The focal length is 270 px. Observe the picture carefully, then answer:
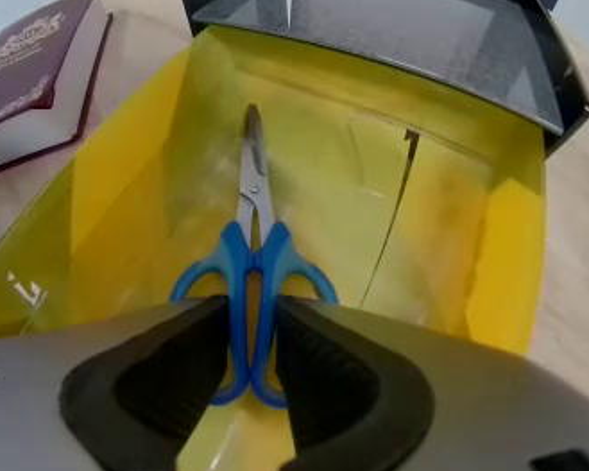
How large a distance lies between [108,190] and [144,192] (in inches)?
0.79

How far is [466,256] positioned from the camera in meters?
0.133

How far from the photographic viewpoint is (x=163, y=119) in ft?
0.434

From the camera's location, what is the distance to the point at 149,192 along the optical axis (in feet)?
0.446

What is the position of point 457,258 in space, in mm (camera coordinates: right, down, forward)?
(82, 15, 133)

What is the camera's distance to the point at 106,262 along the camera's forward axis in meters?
0.125

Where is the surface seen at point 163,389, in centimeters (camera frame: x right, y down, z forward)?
(-3.5, 4.5, 7.0)

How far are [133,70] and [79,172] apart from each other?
0.144 metres

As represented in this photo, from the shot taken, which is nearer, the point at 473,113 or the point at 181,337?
the point at 181,337

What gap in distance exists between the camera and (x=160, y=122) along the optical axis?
5.18 inches

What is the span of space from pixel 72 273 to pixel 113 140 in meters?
0.077

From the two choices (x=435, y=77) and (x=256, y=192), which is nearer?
(x=435, y=77)

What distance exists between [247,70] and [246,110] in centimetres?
3.1

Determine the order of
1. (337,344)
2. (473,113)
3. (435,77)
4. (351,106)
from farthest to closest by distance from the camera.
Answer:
(351,106)
(473,113)
(435,77)
(337,344)

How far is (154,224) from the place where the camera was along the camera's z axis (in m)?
0.132

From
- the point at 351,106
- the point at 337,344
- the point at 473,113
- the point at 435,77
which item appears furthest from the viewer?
the point at 351,106

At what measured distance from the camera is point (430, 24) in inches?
4.36

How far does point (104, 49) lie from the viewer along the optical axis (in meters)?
0.190

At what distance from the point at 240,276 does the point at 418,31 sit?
0.149m

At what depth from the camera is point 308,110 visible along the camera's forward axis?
0.157 metres

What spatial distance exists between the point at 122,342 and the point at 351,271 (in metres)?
0.099

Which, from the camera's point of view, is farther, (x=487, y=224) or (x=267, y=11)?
(x=487, y=224)

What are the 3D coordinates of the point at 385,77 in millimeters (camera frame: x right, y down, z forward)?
(51, -79, 124)
